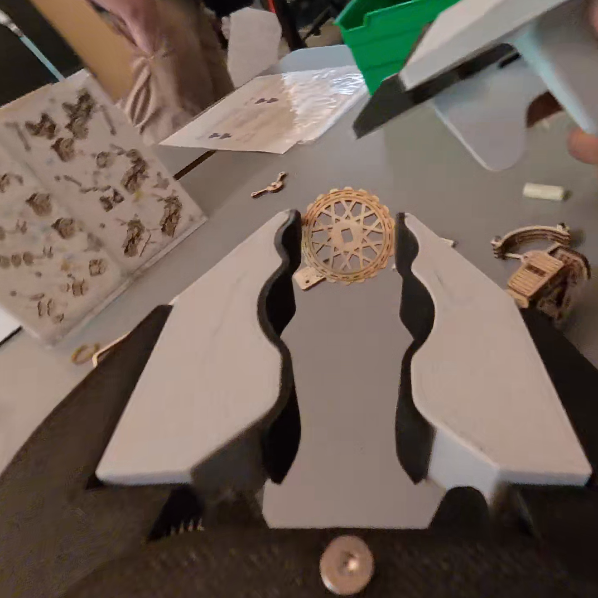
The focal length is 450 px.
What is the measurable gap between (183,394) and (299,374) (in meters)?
0.199

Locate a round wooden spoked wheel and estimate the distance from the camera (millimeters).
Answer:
[348, 236], 150 millimeters

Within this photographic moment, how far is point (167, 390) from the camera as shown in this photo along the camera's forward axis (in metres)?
0.081

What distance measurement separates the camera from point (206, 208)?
0.479 meters

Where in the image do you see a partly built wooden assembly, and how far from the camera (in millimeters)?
[547, 274], 186 millimeters

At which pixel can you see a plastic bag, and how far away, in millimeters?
(271, 106), 623 millimeters

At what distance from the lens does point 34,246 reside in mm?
384

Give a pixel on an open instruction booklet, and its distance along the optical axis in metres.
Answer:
[34, 216], 0.385 metres

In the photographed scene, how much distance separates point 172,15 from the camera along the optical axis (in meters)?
0.962

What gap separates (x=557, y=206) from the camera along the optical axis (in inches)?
10.86

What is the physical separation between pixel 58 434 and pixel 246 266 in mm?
49

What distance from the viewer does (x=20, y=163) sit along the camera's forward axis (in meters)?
0.382

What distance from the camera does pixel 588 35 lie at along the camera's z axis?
0.127 meters

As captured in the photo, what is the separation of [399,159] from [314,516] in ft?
0.985

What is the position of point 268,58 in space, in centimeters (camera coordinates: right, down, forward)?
(-17.0, -144.2, 259.7)

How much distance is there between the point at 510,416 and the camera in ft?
0.228

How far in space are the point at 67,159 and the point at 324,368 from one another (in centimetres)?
29.2

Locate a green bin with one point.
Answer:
[399,1]

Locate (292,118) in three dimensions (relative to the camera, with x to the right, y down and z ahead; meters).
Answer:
(-0.006, -0.235, 0.565)
